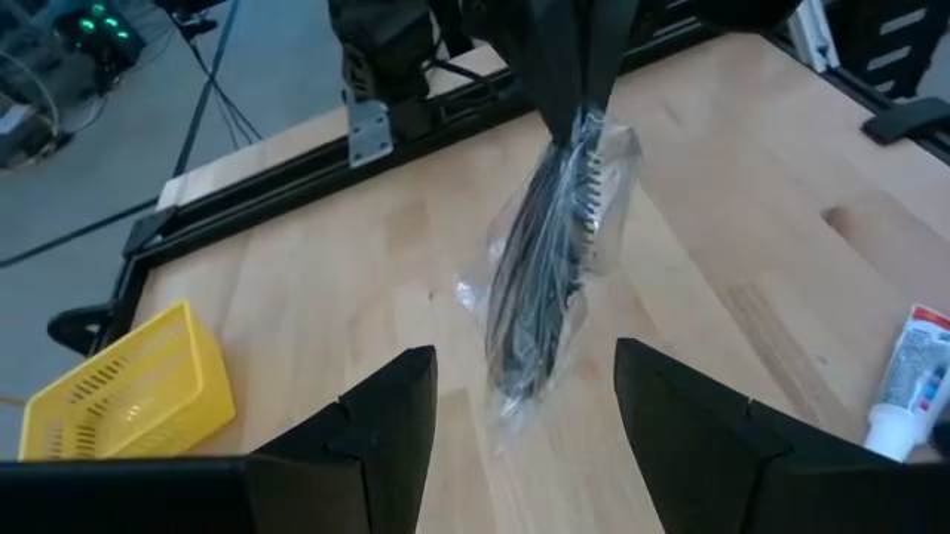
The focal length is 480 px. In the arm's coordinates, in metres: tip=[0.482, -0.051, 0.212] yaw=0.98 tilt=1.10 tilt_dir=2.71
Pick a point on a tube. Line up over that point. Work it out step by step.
Tube: at (915, 386)
Going straight down, the gripper lands: below the picture
Error right in the picture ≈ 0.166 m
Error up in the picture ≈ 0.061 m
Picture right, in the arm's axes = (cos(yaw), sin(yaw)) = (cos(0.98), sin(0.98)) = (0.557, 0.830)
Picture up, in the arm's axes = (-sin(yaw), cos(yaw)) = (-0.830, 0.557)
Move = error right * picture right + error up * picture up = 0.166 * (0.557, 0.830) + 0.061 * (-0.830, 0.557) = (0.042, 0.172) m
Target = tip + move = (0.482, -0.051) + (0.042, 0.172) = (0.524, 0.121) m
Length of the move = sqrt(0.042^2 + 0.172^2) = 0.177 m
Already lined up (within 0.02 m)? 0.177 >= 0.02, so no
